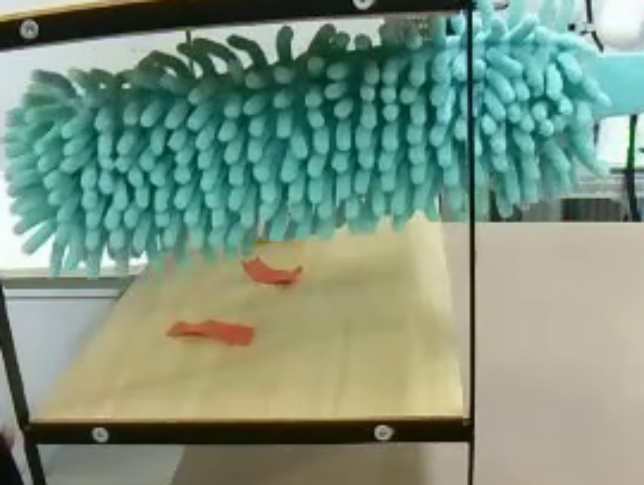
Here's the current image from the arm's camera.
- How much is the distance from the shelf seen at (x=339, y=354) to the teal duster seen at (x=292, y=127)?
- 11.6 centimetres
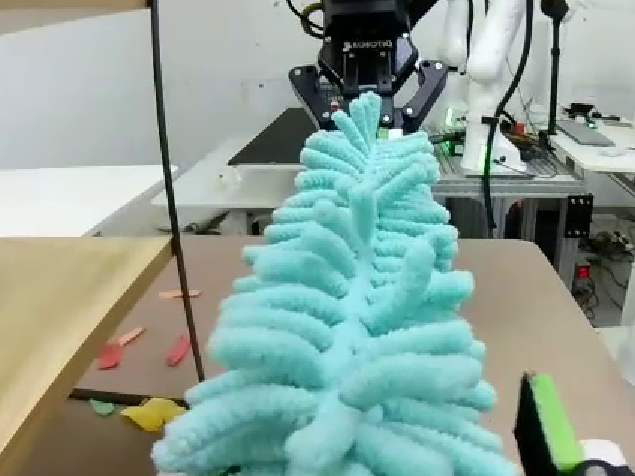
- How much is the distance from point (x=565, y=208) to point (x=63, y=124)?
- 196.3 centimetres
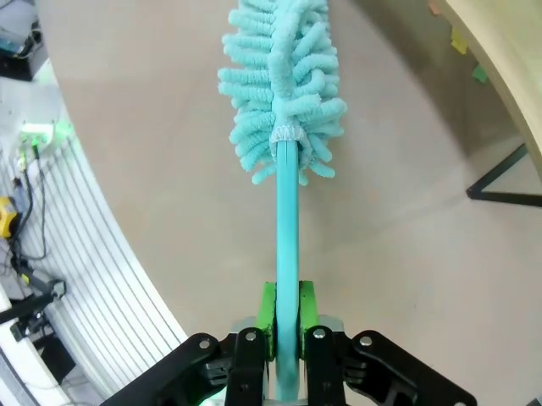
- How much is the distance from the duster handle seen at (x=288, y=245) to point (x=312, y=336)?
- 4.0 centimetres
